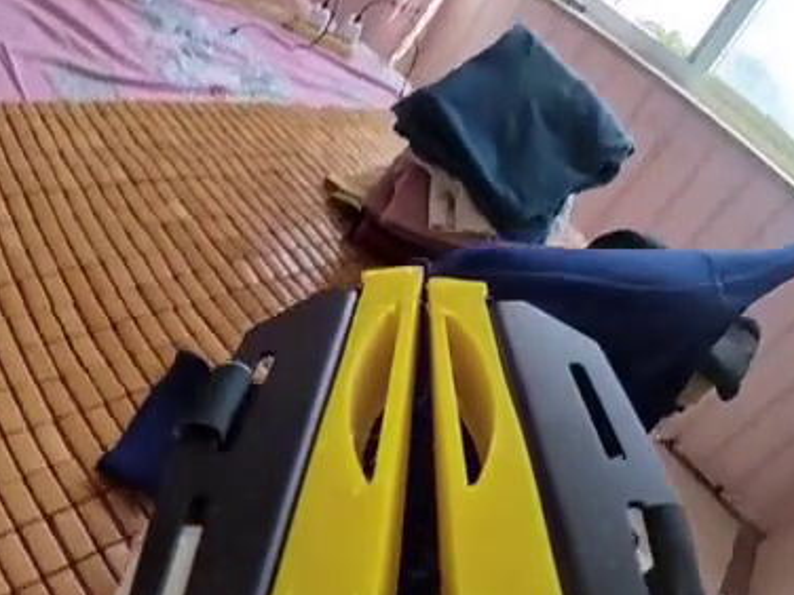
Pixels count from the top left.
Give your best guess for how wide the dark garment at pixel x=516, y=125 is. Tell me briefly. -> The width across the dark garment at pixel x=516, y=125 works out to 226 millimetres.
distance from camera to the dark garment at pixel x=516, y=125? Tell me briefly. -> The dark garment at pixel x=516, y=125 is at a depth of 756 millimetres.
